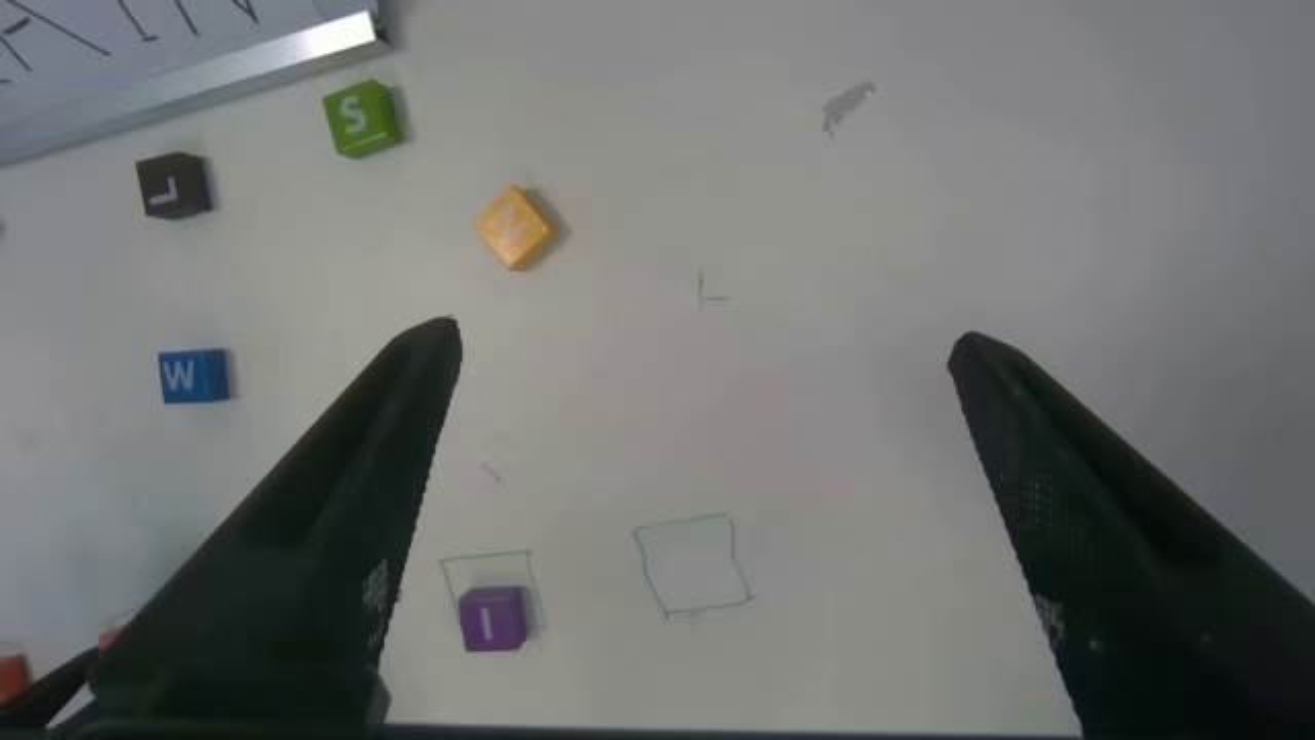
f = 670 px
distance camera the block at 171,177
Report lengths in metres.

about 0.352 m

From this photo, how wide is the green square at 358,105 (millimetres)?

about 32 mm

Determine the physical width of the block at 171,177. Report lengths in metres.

about 0.032 m

